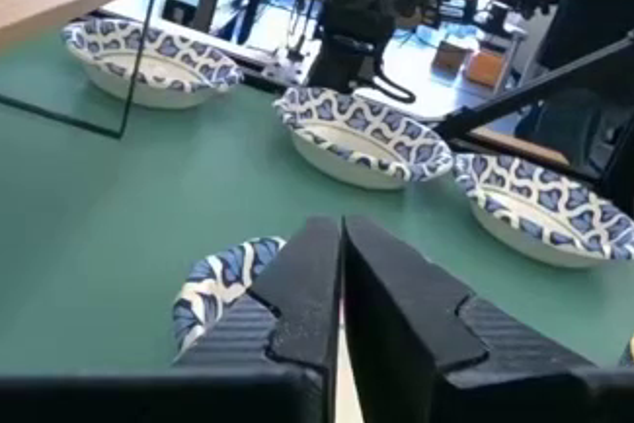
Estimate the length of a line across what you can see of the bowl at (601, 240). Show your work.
Actual size ≈ 18.9 cm
Edges: (456, 170), (632, 258)
Size in the image = √((632 − 456)² + (258 − 170)²) = 197 px
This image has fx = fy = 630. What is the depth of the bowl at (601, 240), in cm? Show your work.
Depth = focal length × actual size / size in the image = 630 × 18.9 / 197 = 60.4 cm
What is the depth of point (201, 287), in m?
0.339
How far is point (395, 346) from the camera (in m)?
0.072
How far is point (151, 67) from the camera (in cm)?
77.5
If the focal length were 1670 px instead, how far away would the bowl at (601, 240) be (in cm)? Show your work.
Depth = focal length × actual size / size in the image = 1670 × 18.9 / 197 = 160.2 cm
